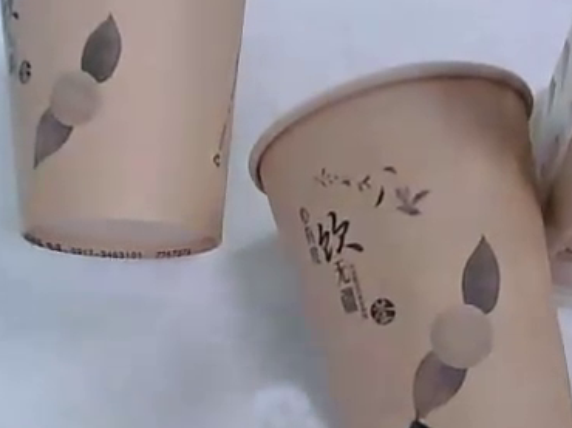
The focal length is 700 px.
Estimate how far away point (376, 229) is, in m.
0.14
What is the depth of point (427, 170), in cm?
14.2
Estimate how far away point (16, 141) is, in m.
0.17
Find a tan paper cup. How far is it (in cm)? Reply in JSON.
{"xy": [124, 34], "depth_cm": 15.9}
